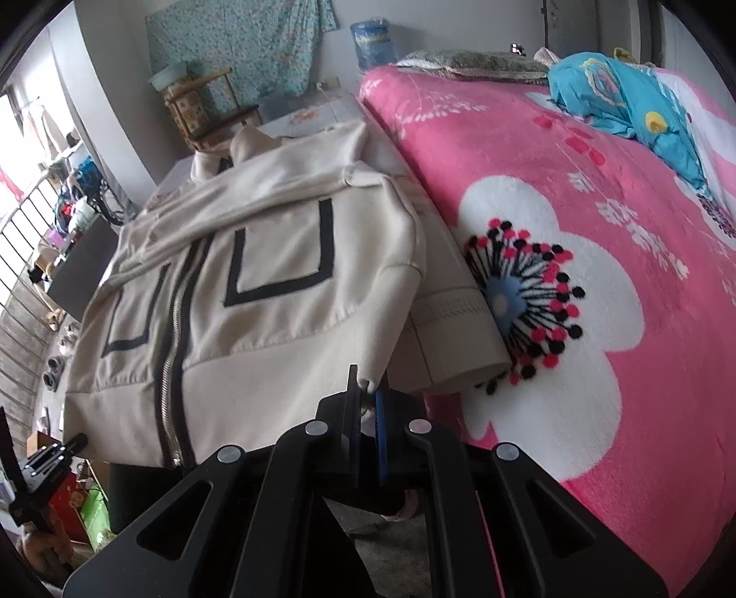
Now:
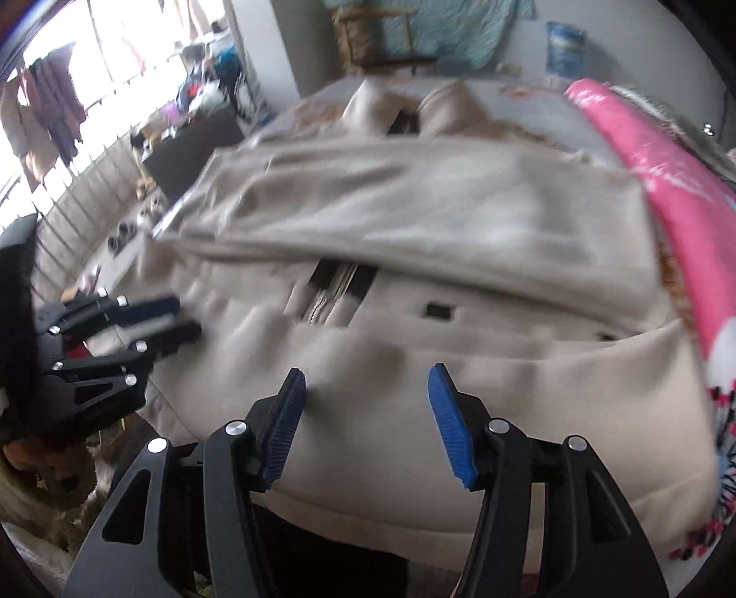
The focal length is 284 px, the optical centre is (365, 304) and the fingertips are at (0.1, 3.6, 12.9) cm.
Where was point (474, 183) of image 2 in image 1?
[256, 176]
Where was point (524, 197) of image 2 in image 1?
[280, 170]
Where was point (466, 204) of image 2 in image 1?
[251, 188]
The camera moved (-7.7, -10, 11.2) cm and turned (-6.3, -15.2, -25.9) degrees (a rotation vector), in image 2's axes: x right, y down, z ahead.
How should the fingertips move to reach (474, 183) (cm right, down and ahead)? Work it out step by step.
Same point in image 1: (256, 176)
Lens distortion: too large to triangulate
Depth ≈ 19.4 cm
Right of the camera ≈ 8.5 cm
Down from the camera ≈ -9.4 cm
Offset = (right, down, depth) - fingertips = (8.5, -9.4, 19.4) - (0.1, 3.6, 12.9) = (8.4, -13.0, 6.5) cm
Between the fingers? no
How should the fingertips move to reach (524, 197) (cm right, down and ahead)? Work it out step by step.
Same point in image 1: (280, 170)
Lens distortion: too large to triangulate
Depth ≈ 17.8 cm
Right of the camera ≈ 12.0 cm
Down from the camera ≈ -8.0 cm
Offset = (right, down, depth) - fingertips = (12.0, -8.0, 17.8) - (0.1, 3.6, 12.9) = (11.9, -11.6, 4.9) cm
Between the fingers? no
